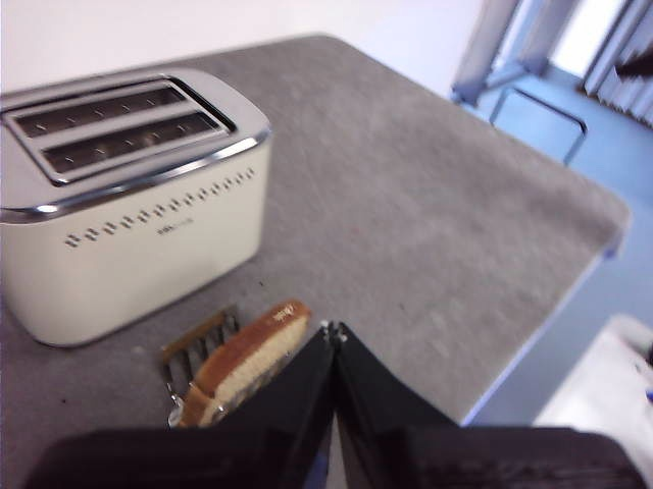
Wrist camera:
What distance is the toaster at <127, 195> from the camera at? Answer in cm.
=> I'd say 35 centimetres.
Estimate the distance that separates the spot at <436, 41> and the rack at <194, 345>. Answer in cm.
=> About 143 centimetres apart.
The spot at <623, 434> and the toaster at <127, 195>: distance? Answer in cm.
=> Somewhere around 53 centimetres.
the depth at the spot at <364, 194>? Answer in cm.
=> That's 69 centimetres.
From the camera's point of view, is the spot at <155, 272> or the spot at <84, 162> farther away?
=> the spot at <155, 272>
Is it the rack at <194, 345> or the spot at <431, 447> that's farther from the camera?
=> The rack at <194, 345> is the more distant one.
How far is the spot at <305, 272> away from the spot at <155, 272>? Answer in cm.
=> Close to 19 centimetres.
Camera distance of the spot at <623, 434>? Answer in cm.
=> Approximately 48 centimetres.
